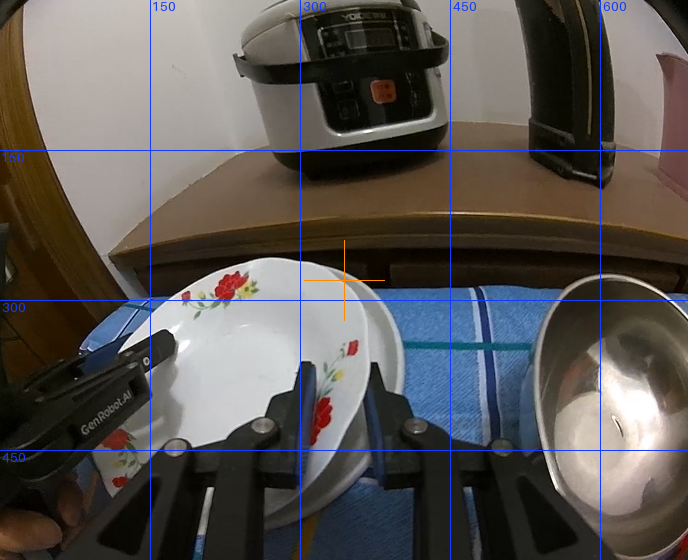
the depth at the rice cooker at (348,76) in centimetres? 19.6 centimetres
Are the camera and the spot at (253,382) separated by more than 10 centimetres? yes
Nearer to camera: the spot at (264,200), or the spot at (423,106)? the spot at (423,106)
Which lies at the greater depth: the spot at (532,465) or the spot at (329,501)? the spot at (329,501)
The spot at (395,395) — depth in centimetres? 9.2 centimetres
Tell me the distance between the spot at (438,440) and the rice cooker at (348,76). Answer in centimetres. 24.9 centimetres
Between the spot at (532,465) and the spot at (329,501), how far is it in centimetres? 8.7 centimetres
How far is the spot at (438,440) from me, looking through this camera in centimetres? 6.6 centimetres
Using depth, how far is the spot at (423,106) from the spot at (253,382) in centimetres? 26.7 centimetres
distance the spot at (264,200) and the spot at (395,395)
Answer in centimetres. 24.2 centimetres
